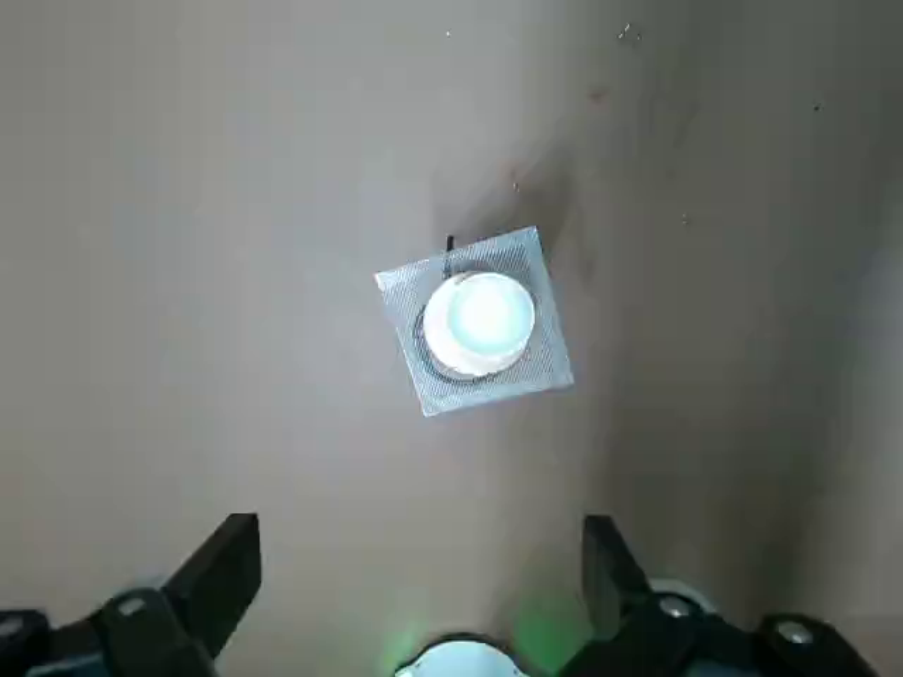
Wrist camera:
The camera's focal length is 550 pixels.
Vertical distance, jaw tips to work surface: 412 mm
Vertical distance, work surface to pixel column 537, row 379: 133 mm
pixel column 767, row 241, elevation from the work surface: 0 mm
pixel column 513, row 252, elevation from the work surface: 131 mm
